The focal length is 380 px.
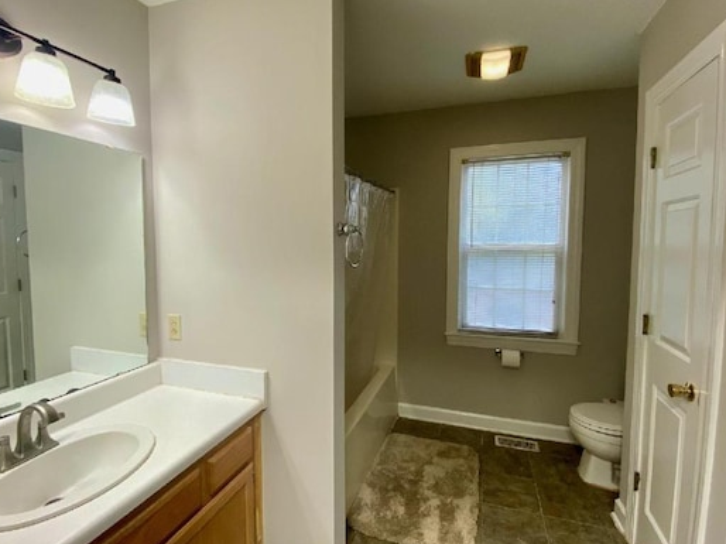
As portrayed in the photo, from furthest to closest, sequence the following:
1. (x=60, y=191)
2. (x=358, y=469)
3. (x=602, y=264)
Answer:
(x=602, y=264), (x=358, y=469), (x=60, y=191)

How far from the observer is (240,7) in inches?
58.0

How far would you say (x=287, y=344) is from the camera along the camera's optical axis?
1.51 metres

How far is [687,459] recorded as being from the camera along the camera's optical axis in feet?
4.39

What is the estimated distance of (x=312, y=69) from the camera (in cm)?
139

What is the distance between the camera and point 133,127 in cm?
156

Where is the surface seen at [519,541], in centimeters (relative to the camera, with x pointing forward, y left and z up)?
(180, -74, -128)

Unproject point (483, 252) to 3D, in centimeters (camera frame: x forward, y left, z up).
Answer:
(280, -90, 15)

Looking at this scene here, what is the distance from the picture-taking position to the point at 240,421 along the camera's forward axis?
1392mm

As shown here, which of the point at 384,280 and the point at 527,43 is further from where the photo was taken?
the point at 384,280

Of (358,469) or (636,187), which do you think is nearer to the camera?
(636,187)

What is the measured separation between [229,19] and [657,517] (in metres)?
2.67

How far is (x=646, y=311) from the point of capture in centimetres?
168

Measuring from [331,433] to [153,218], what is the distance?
1.19m

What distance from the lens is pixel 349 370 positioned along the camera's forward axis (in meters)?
2.43

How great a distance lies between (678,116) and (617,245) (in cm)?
124

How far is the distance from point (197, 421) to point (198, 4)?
5.38ft

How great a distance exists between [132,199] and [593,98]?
9.13ft

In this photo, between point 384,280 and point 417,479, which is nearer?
point 417,479

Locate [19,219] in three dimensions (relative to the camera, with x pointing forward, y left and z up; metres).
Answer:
(1.25, 1.14, 0.17)

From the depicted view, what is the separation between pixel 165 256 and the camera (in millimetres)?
1658

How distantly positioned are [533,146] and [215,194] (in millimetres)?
2137

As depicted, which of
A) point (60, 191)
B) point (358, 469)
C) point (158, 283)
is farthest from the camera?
point (358, 469)
